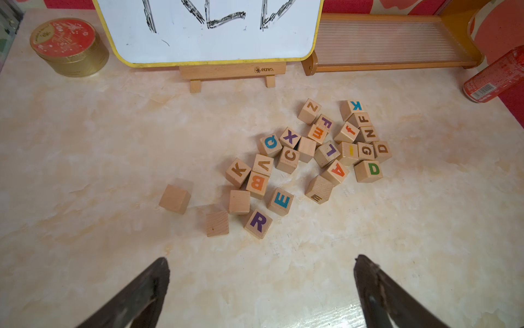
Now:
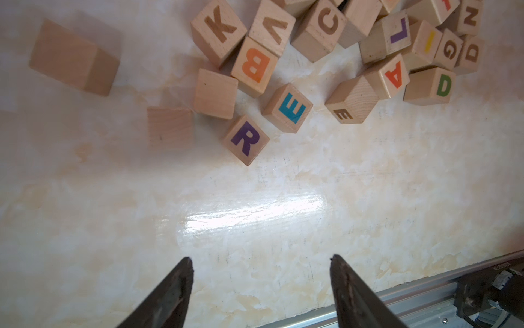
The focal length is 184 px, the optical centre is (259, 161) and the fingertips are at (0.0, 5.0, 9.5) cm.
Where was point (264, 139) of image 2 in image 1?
[269, 220]
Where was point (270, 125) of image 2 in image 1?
[273, 213]
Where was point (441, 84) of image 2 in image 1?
[371, 168]
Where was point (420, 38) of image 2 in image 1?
[345, 150]
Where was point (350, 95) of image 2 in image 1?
[314, 186]
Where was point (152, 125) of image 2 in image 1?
[208, 222]
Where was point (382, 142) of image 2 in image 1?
[355, 211]
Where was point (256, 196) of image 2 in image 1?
[273, 266]
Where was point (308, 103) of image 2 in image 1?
[290, 195]
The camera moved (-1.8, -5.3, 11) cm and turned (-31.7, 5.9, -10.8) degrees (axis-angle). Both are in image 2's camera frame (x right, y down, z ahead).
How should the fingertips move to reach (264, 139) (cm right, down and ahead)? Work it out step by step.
Match in image 1: (269, 220)
Lens distortion: small, but non-square pixels can throw off triangulation
Depth by eye ≈ 15.3 cm
Right of the camera = (x - centre x) * depth / focal length = (264 - 259) * 15.3 / 184 = 0.4 cm
Down from the camera = (y - centre y) * depth / focal length = (139 - 161) * 15.3 / 184 = -1.8 cm
Offset = (right, down, depth) - fingertips = (0.4, -1.8, 15.3) - (0.0, 5.0, 9.5) = (0.4, -6.8, 5.8) cm
Is that point where the fingertips would close? no
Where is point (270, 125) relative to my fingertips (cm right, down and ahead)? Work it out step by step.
Match in image 1: (273, 213)
Lens distortion: small, but non-square pixels can throw off triangulation
Depth by eye ≈ 18.3 cm
Right of the camera ≈ 1.1 cm
Down from the camera ≈ -3.4 cm
Offset = (right, down, depth) - fingertips = (1.1, -3.4, 18.3) - (0.0, 5.0, 9.5) = (1.1, -8.4, 8.8) cm
Is that point where the fingertips would close? no
